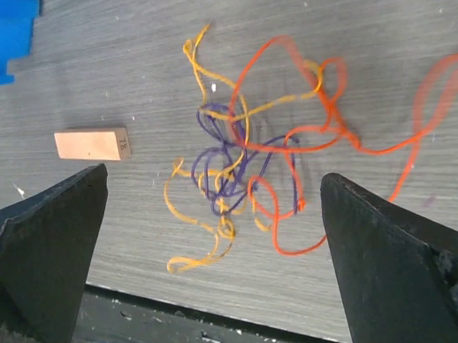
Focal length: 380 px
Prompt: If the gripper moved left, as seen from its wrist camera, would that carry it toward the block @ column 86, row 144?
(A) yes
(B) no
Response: (A) yes

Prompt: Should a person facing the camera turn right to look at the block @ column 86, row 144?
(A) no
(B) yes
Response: (B) yes

